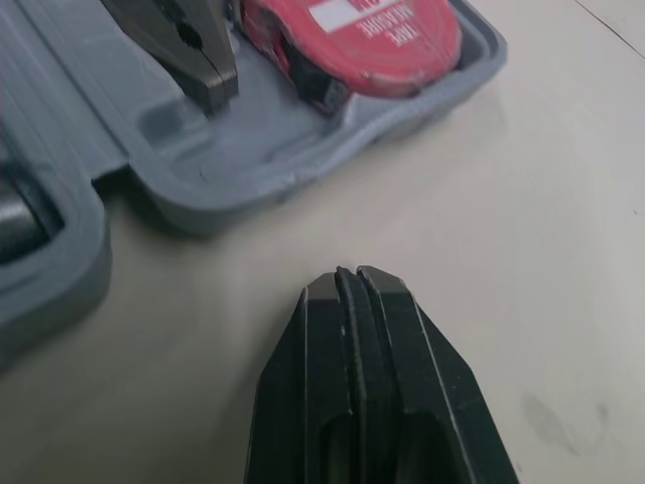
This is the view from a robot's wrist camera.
The surface at 395,53 is at a depth of 118 mm.
In camera coordinates, the surface at 35,273 has a depth of 72 mm.
From the camera's viewpoint, the closer of the surface at 58,149 and the surface at 512,353 is the surface at 58,149.
For the surface at 41,432 versus the surface at 264,73, the deeper object is the surface at 264,73.
